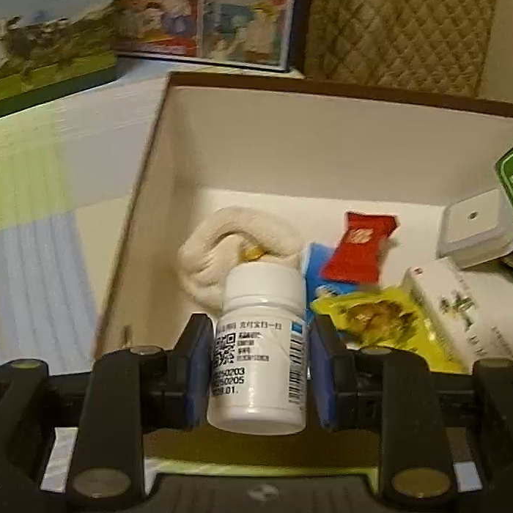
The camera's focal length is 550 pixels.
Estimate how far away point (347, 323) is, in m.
0.362
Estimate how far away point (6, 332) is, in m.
0.353
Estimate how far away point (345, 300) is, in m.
0.381
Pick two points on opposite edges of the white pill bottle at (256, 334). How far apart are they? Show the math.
Real size: about 4.9 cm
Endpoints: (256, 261), (256, 434)
Size in pixels = 434 - 261 = 173 px
